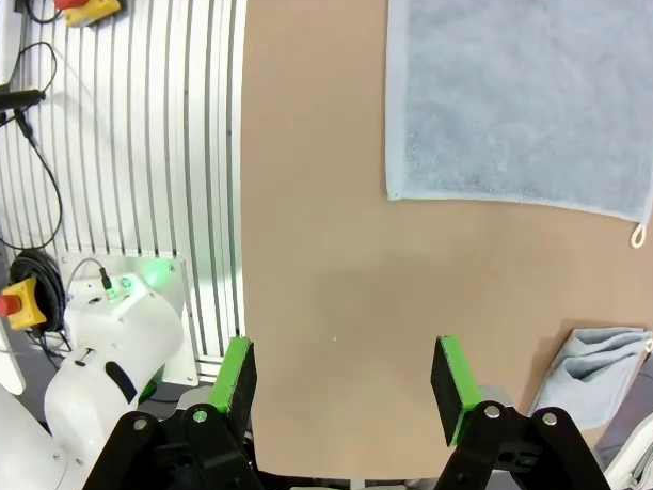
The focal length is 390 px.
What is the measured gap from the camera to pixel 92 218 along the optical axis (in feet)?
1.719

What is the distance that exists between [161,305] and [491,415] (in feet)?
1.760

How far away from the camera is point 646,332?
16.09 inches

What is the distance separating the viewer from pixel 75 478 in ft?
0.922

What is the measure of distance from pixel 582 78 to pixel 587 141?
0.220 feet

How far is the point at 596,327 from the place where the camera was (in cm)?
41.4

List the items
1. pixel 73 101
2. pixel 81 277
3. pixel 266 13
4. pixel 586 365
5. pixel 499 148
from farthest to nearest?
pixel 81 277 → pixel 73 101 → pixel 586 365 → pixel 499 148 → pixel 266 13

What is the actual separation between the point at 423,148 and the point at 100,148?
17.46 inches

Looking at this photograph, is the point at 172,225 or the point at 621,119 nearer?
the point at 621,119

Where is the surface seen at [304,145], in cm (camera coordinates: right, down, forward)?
(-2.0, -9.2, 34.9)

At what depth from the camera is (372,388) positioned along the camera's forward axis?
0.447 meters

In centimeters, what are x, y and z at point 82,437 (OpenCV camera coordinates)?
(-27.2, 21.1, 33.1)

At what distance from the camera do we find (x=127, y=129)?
47.5 cm

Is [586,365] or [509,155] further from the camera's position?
[586,365]

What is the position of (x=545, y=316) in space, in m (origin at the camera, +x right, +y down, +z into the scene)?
(0.263, 0.084, 0.408)

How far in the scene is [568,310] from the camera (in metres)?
0.404

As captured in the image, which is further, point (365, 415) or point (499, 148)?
point (365, 415)

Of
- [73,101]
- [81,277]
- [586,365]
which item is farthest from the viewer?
[81,277]

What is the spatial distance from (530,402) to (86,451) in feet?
1.866

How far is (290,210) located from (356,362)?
0.192 metres

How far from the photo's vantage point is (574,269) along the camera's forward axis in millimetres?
385

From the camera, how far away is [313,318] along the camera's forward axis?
0.413m

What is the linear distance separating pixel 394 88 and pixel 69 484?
49.6 cm
